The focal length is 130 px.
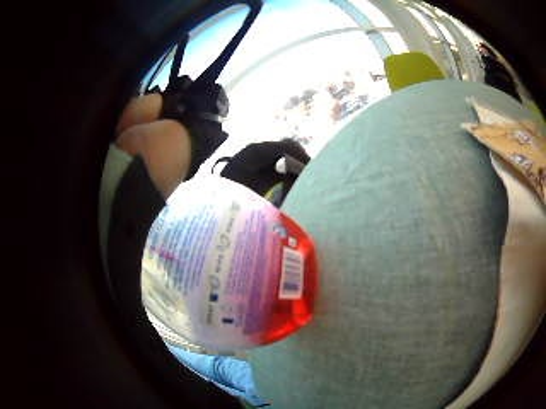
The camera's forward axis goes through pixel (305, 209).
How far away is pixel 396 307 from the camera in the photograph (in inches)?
2.07
